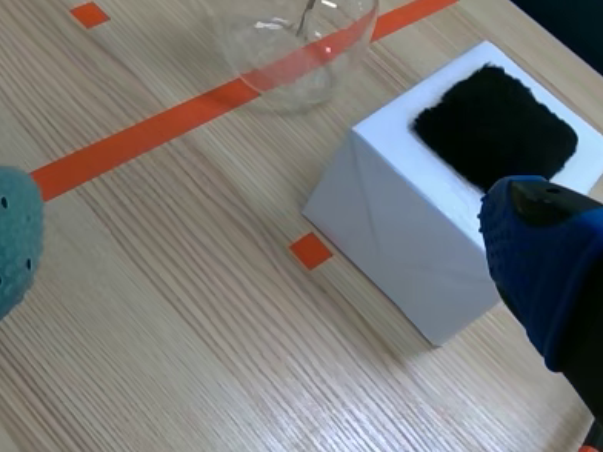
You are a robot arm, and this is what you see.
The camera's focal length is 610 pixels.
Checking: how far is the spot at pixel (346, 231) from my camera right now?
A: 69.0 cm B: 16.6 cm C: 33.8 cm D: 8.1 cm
C
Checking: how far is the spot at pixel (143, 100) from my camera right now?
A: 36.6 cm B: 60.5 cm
A
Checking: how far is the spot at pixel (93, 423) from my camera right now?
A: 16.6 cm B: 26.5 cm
B
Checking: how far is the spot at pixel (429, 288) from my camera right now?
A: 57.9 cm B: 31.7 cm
B
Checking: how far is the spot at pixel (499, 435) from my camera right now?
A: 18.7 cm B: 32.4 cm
B
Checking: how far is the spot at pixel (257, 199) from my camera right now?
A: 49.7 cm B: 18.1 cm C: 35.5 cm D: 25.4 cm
C
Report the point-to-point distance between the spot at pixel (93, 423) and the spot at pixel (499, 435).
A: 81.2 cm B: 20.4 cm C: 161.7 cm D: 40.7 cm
B
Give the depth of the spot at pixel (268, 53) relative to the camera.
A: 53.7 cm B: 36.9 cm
B
